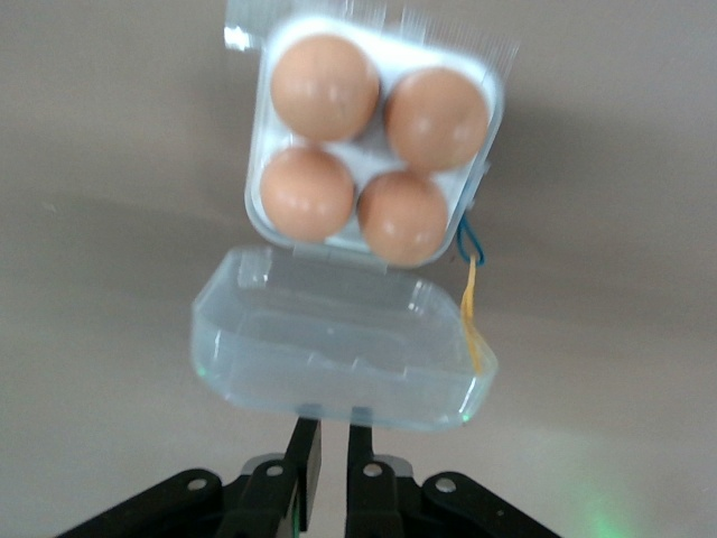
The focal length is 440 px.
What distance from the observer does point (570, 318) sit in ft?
0.95

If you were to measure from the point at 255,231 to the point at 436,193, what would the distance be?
0.355 ft

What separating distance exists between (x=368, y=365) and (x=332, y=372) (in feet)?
0.06

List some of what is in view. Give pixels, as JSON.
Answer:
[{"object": "box", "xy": [485, 90]}]

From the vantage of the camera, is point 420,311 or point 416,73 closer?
point 416,73

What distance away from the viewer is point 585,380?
326 mm

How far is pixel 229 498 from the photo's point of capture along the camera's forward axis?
113 mm

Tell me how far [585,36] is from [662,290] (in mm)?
173

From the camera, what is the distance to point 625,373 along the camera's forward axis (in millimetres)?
323

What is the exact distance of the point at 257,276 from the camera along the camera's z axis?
0.21m

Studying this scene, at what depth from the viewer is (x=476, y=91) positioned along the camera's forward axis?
0.17 metres

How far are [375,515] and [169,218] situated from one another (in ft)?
0.66

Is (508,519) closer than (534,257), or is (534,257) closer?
(508,519)

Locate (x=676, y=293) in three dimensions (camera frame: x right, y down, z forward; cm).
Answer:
(20.5, 1.3, 28.0)

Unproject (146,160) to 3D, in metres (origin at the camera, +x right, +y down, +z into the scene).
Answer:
(-0.110, -0.058, 0.220)

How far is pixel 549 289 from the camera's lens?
0.28 metres

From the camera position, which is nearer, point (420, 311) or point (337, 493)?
point (420, 311)

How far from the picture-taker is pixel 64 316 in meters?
0.27
